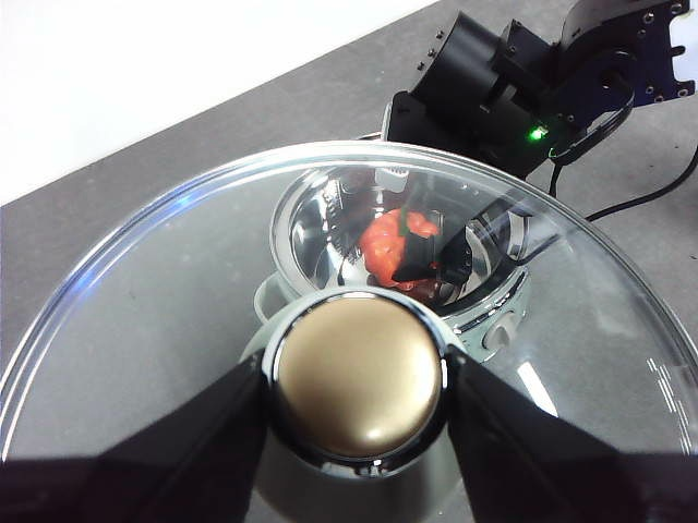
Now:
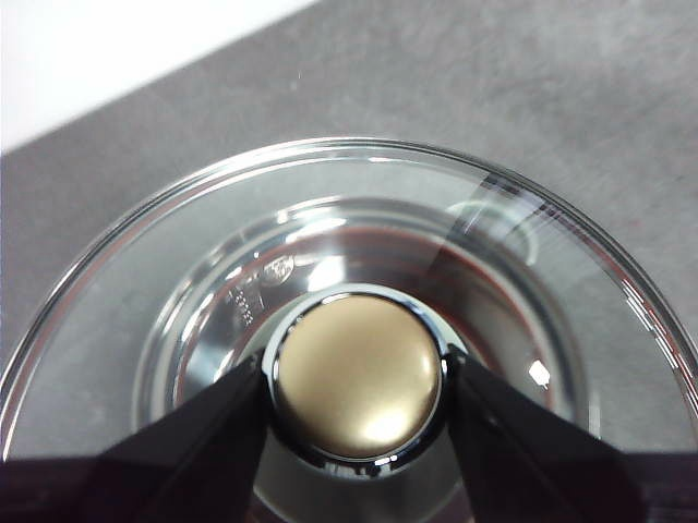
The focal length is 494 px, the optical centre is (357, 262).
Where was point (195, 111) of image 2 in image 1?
[306, 97]
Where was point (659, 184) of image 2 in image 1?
[657, 149]
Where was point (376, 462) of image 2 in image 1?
moved
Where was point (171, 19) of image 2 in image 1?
[294, 32]
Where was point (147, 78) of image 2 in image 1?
[273, 75]
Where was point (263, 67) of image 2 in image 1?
[356, 66]
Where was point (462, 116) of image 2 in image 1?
hidden
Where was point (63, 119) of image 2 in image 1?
[216, 101]
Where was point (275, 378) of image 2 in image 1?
moved
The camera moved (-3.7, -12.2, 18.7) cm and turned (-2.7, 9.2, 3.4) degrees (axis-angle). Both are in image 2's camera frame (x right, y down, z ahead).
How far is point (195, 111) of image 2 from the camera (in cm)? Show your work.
In image 1: (306, 97)
Lens distortion: small
Corrected for the turn = (306, 97) rotated by (2.7, -9.2, -3.4) degrees = (211, 71)
Disparity in y = 71 - 111 = -40 px
Pixels from centre = 71 - 262 = -191 px
Depth = (focal length * move down - pixels from centre * move ahead) / disparity = (494 * (-12.2) - (-191) * 18.7) / (-40) = (-6026.8 - (-3571.7)) / (-40) = -2455.1 / (-40) = 61.4 cm
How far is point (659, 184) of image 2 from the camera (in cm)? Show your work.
In image 1: (657, 149)
Lens distortion: small
Corrected for the turn = (657, 149) rotated by (2.7, -9.2, -3.4) degrees = (553, 120)
Disparity in x = 553 - 659 = -106 px
Pixels from centre = 553 - 357 = 196 px
Depth = (focal length * move right - pixels from centre * move ahead) / disparity = (494 * (-3.7) - 196 * 18.7) / (-106) = (-1827.8 - 3665.2) / (-106) = -5493 / (-106) = 51.8 cm
